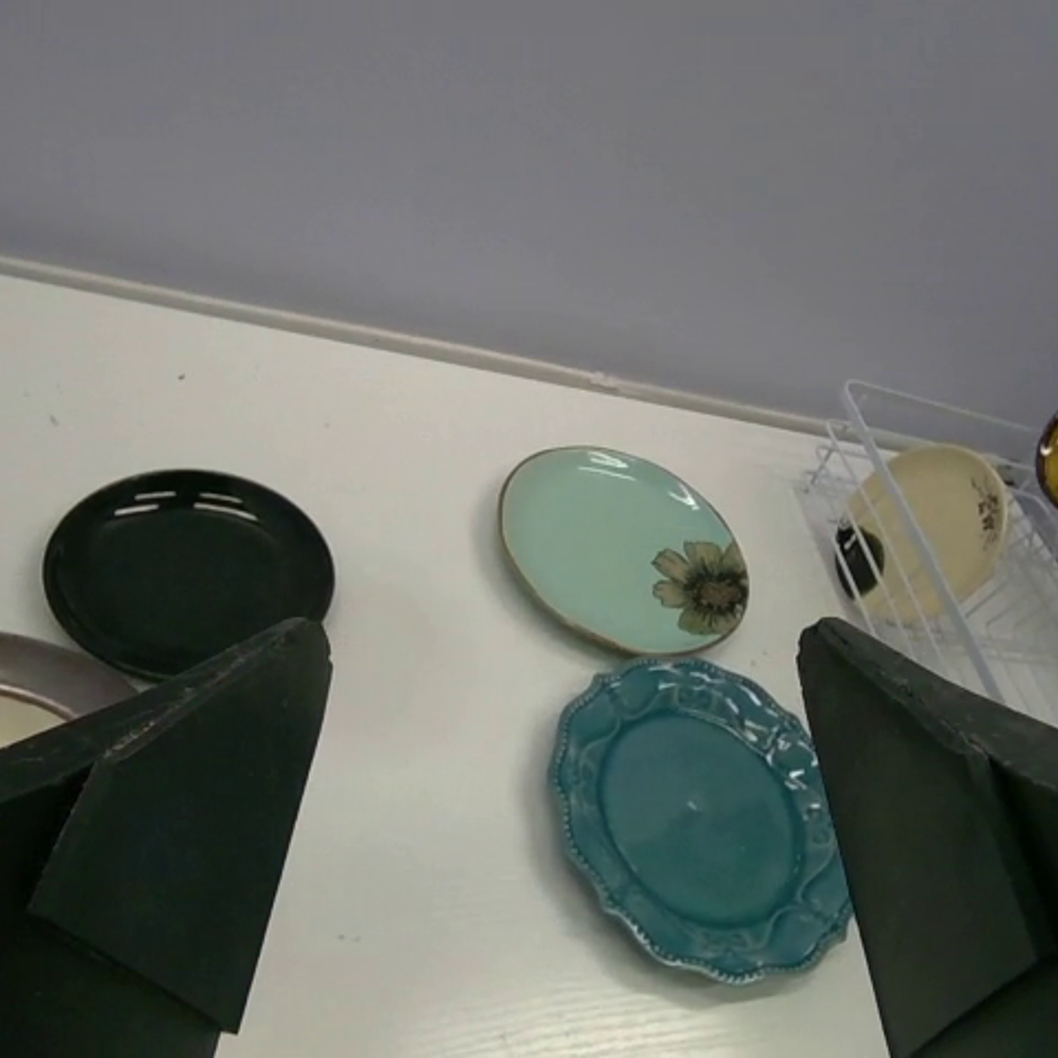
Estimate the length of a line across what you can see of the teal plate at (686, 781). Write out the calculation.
Real span ≈ 19.5 cm
Opposite edges: (657, 661), (735, 984)
Span in pixels = √((735 − 657)² + (984 − 661)²) = 332 px
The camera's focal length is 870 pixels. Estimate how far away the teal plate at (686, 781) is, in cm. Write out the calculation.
Depth = focal length × real span ÷ span in pixels = 870 × 19.5 ÷ 332 = 51.1 cm
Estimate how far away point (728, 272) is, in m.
0.750
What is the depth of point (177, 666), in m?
0.444
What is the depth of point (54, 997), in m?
0.075
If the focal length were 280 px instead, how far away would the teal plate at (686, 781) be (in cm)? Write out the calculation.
Depth = focal length × real span ÷ span in pixels = 280 × 19.5 ÷ 332 = 16.4 cm
